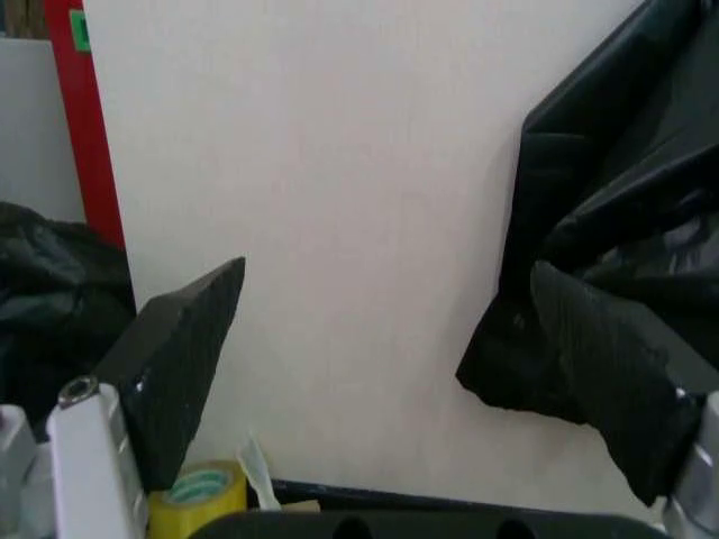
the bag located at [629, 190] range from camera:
319 millimetres
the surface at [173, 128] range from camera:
396 millimetres
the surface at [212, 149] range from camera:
400 millimetres
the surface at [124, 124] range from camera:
398 millimetres
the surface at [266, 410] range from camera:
498 millimetres
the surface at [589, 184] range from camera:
358 millimetres
